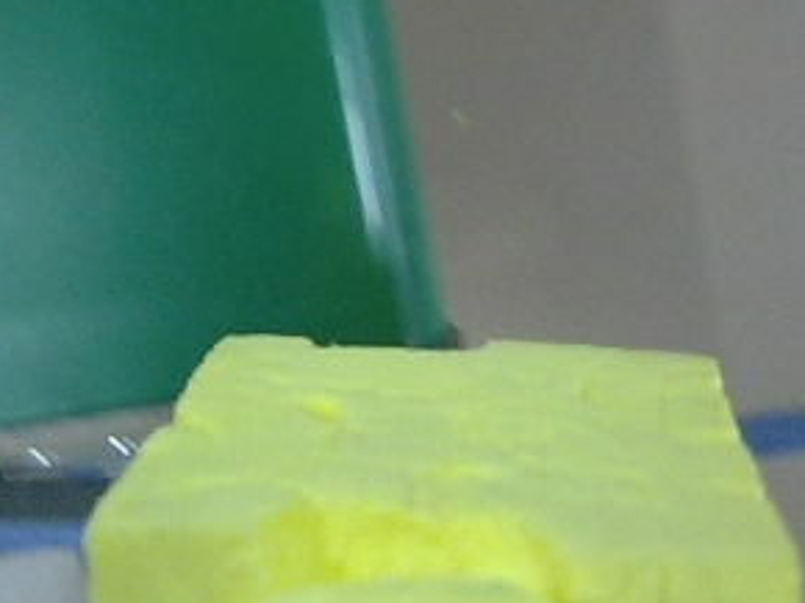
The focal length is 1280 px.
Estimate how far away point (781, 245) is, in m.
0.26
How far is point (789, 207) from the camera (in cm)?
26.3
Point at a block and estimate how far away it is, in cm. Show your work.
Pixel: (414, 590)
Opposite edges: (90, 584), (800, 584)
Apparent size = 800 - 90 = 710 px
True size: about 6.4 cm
Distance from the camera = focal length * true size / apparent size = 1280 * 6.4 / 710 = 11.5 cm
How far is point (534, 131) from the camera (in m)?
0.27
